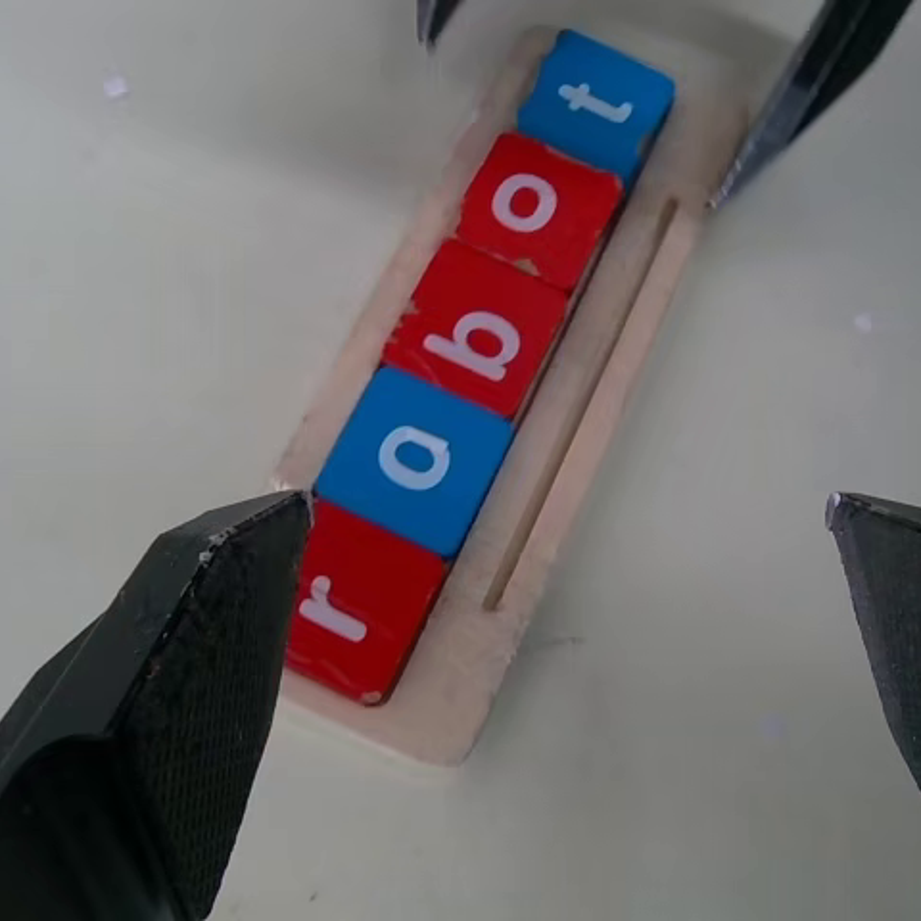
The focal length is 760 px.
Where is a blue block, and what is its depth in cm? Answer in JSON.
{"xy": [415, 459], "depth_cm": 15.3}
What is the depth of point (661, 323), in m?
0.171
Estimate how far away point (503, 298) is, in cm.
16.1
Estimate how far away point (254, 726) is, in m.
0.080
